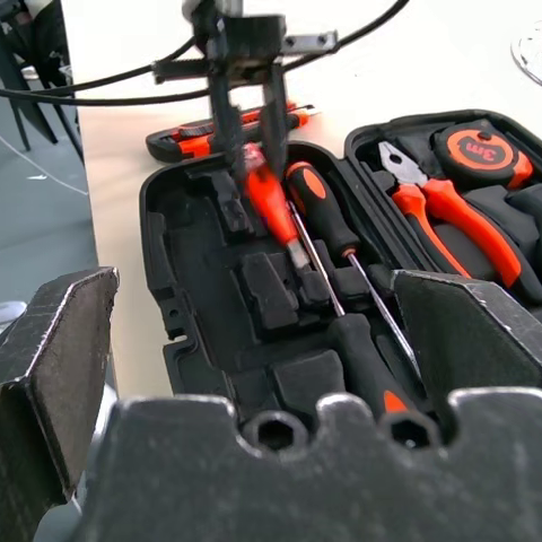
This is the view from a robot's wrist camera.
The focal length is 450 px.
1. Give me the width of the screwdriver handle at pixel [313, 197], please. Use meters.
About 0.022 m
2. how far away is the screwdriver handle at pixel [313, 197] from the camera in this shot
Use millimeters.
About 291 mm
